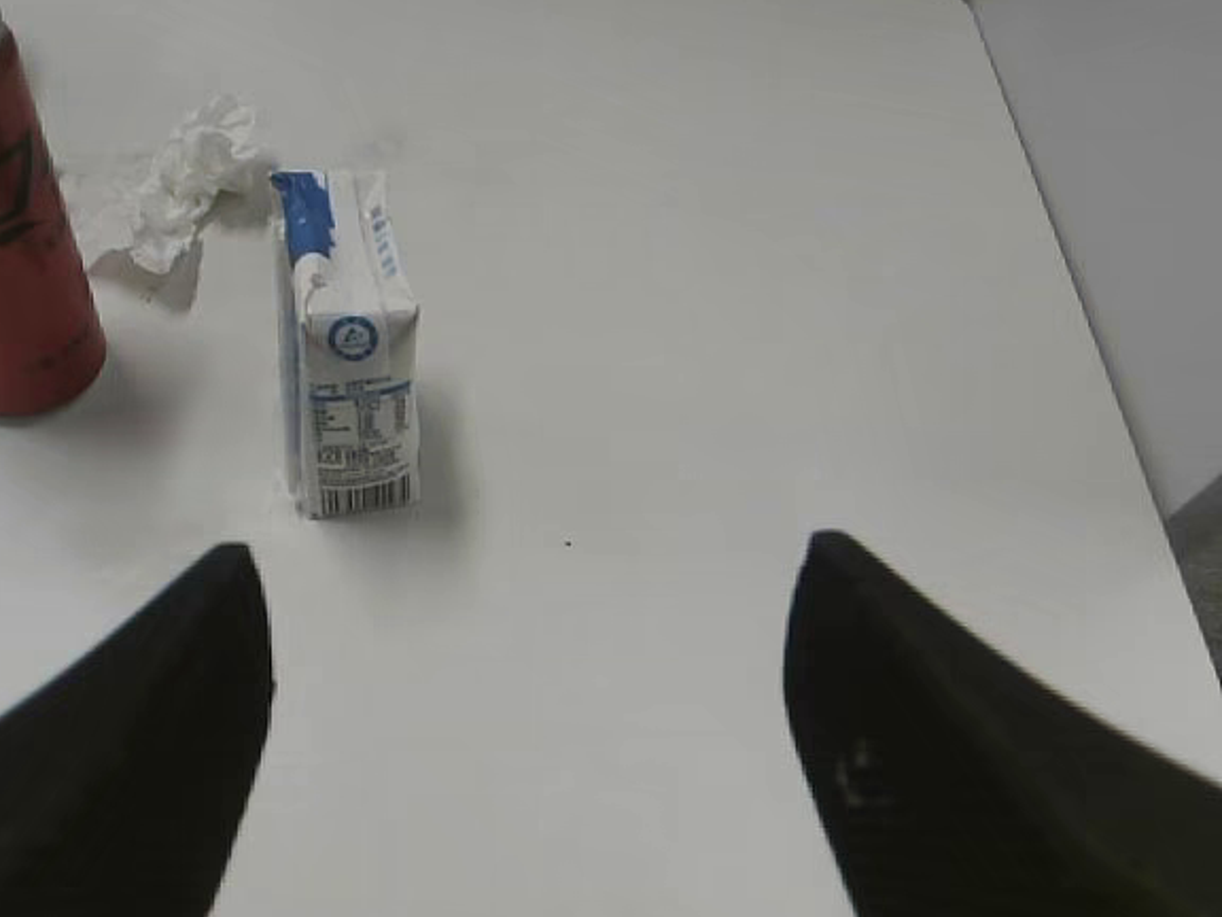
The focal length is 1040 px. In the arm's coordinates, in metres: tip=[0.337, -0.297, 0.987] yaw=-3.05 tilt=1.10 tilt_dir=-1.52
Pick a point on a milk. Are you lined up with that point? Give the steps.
Milk: pixel (355, 359)
Spot straight below the gripper: below the picture
Gap right in the picture ~ -0.039 m
Gap up in the picture ~ 0.140 m
Picture right, in the arm's axes = (cos(yaw), sin(yaw)) = (cos(-3.05), sin(-3.05)) = (-0.996, -0.091)
Picture up, in the arm's axes = (-sin(yaw), cos(yaw)) = (0.091, -0.996)
Move = gap right * picture right + gap up * picture up = -0.039 * (-0.996, -0.091) + 0.140 * (0.091, -0.996) = (0.052, -0.136) m
Target = tip + move = (0.337, -0.297) + (0.052, -0.136) = (0.389, -0.433) m
Distance to move = sqrt(0.052**2 + (-0.136)**2) = 0.146 m
Lined up (within 0.02 m)? 0.146 >= 0.02, so no
